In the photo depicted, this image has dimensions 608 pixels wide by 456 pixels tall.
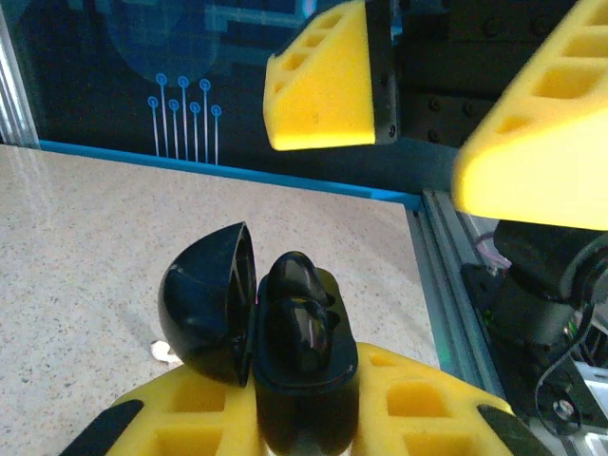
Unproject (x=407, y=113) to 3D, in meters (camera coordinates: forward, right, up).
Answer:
(0.173, 0.049, 0.054)

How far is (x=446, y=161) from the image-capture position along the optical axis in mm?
603

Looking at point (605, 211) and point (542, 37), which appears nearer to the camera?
point (605, 211)

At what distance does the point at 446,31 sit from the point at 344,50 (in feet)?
0.152

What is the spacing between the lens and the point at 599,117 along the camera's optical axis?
6.8cm

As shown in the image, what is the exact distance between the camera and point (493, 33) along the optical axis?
128 millimetres

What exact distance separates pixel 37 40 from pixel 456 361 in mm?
757

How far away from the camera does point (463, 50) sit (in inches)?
5.57

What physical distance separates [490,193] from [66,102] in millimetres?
754

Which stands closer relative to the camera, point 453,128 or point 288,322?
point 288,322

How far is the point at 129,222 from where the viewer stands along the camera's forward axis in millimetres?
465

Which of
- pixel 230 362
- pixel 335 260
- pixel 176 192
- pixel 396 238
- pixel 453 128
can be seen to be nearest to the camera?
pixel 230 362

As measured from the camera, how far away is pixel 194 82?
1.949ft

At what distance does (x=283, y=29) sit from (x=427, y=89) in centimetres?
44.9

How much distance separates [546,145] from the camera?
0.237 feet

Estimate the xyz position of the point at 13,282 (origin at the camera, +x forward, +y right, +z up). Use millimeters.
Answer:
(356, -282, -54)

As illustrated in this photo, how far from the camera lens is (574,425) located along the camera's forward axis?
0.916 ft
